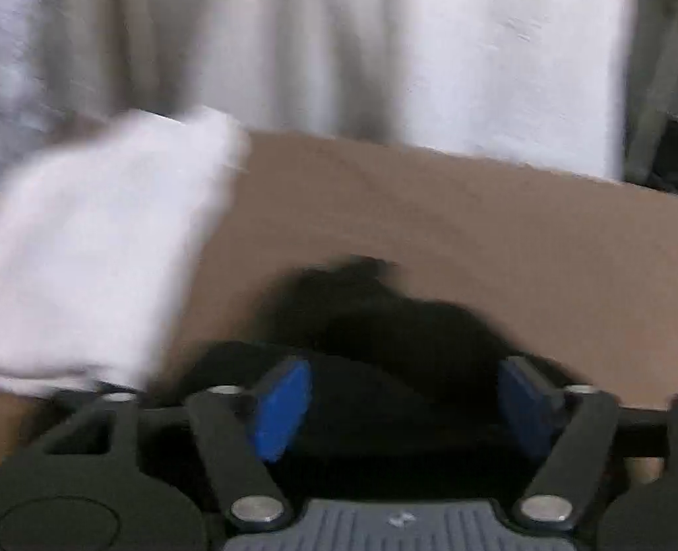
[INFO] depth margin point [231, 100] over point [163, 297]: 16 inches
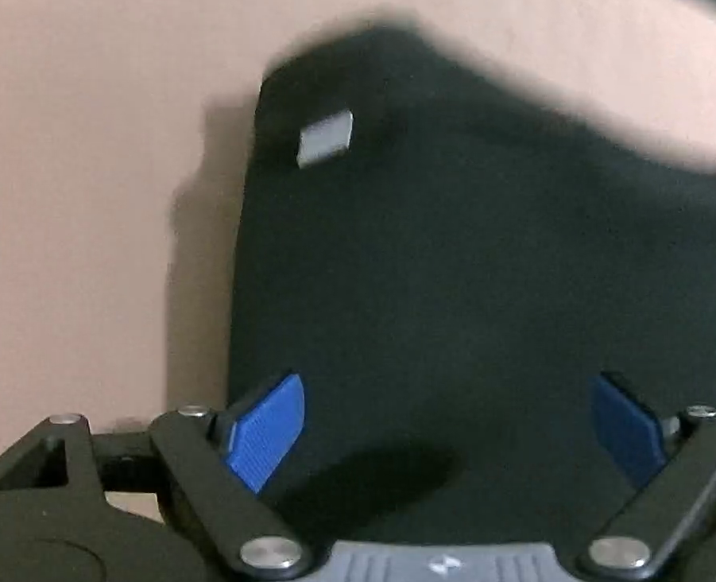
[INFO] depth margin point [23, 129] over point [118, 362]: 2 inches
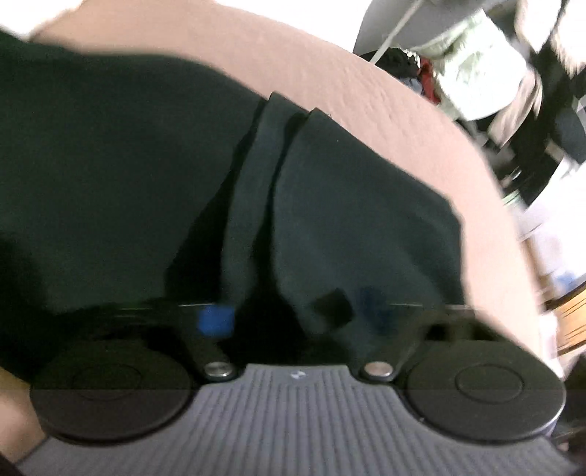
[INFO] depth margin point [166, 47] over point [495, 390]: 7 inches
